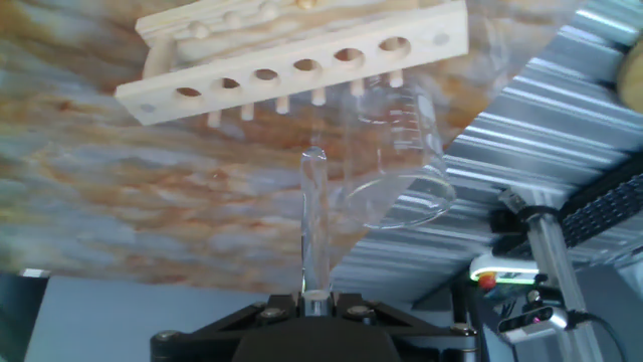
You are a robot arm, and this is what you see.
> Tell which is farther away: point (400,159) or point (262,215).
Point (262,215).
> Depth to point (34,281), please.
1080 millimeters.
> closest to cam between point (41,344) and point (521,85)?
Point (521,85).
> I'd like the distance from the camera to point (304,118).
472 millimeters.
